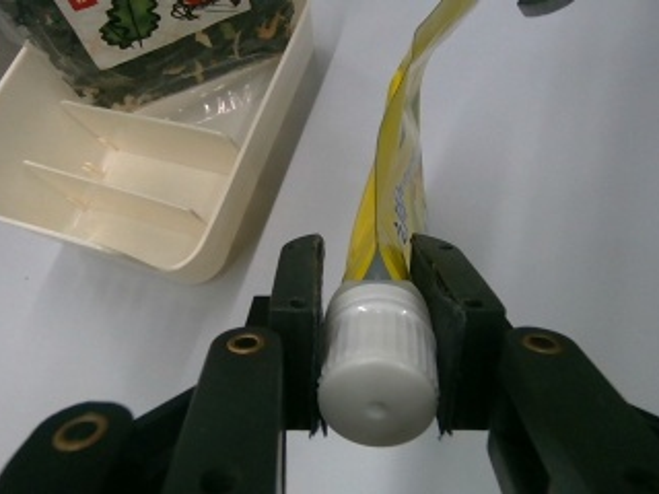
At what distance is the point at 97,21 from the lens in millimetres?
241

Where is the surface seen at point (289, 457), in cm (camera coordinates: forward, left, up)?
(24.8, 2.2, -11.8)

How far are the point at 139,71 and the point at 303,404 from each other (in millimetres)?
265

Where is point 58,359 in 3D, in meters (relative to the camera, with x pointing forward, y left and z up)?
(0.289, 0.179, -0.074)

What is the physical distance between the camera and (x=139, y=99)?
300 millimetres

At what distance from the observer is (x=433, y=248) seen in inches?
4.05

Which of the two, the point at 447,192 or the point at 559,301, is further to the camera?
the point at 447,192

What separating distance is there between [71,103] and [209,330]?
0.556 feet

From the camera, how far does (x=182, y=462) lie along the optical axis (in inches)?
1.96

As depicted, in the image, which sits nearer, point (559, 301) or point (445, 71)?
point (559, 301)

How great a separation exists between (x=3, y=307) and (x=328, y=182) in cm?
24.6

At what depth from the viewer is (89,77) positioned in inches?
10.60

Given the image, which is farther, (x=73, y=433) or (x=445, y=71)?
(x=445, y=71)

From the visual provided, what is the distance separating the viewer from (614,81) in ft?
0.982

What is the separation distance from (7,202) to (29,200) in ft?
0.053

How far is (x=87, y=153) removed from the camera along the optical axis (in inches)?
12.43

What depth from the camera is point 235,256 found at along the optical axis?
11.68 inches

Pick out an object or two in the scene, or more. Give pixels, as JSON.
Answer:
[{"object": "pouch", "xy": [398, 173]}]
